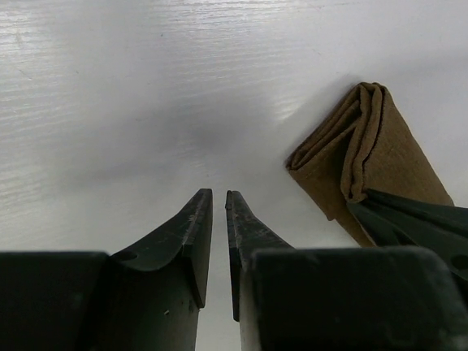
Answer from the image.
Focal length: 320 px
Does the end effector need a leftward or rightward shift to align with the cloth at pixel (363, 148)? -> right
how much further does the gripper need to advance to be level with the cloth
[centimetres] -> around 5.0 cm
